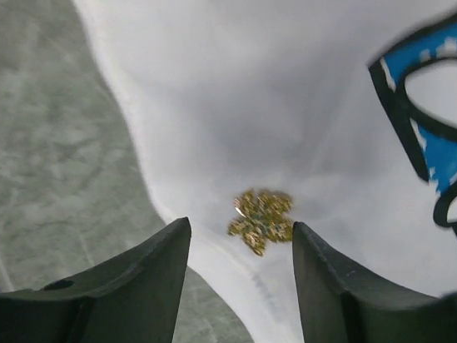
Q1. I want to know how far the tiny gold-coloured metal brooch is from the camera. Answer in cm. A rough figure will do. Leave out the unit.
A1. 20

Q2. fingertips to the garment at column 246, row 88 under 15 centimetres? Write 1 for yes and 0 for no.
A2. 1

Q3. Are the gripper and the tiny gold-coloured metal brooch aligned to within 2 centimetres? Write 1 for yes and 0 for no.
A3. 0

